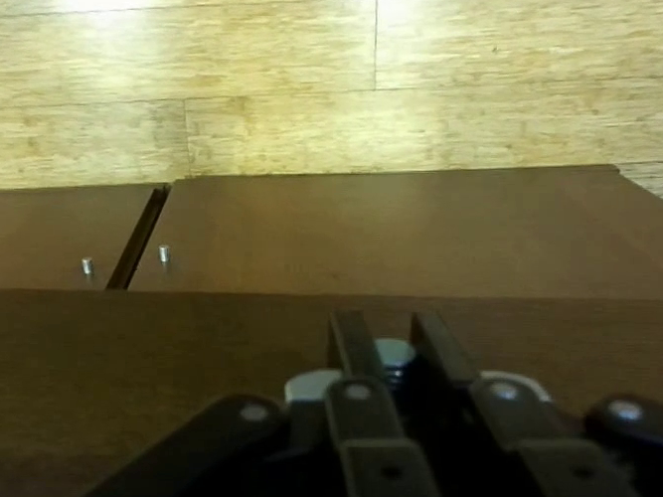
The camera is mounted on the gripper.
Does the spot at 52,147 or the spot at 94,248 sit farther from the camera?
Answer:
the spot at 52,147
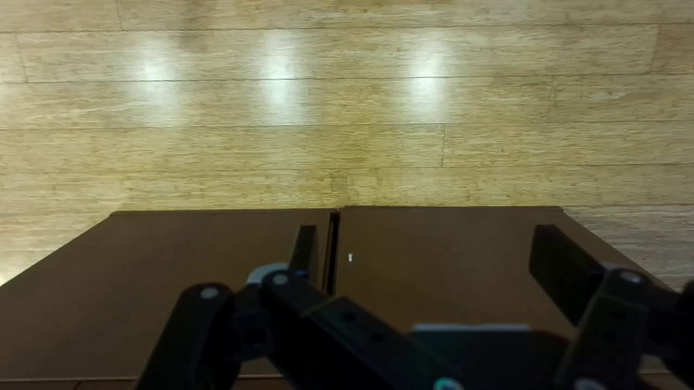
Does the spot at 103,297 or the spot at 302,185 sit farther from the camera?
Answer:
the spot at 302,185
